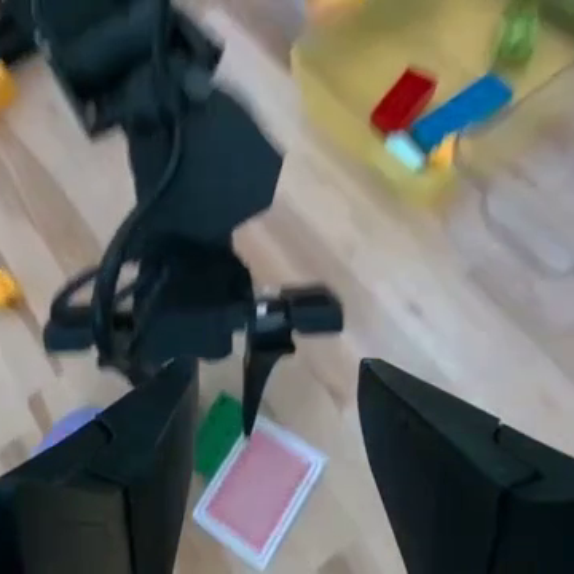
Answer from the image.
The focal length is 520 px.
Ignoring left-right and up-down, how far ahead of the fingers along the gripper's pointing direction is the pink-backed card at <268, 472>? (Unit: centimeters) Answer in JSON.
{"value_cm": 22.2}
